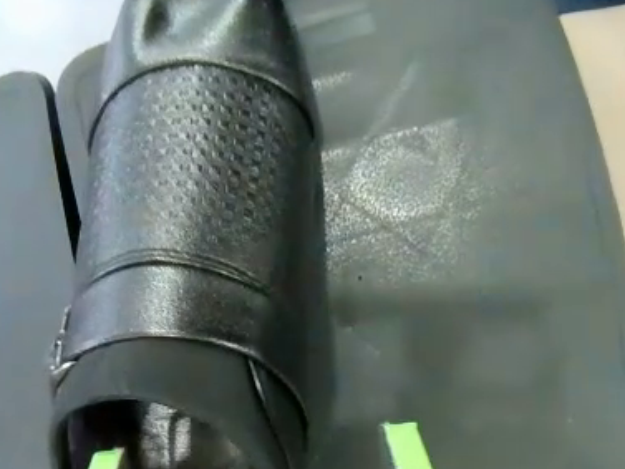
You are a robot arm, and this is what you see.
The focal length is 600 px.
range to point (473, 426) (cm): 21.7
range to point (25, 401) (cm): 24.3
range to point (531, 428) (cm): 21.4
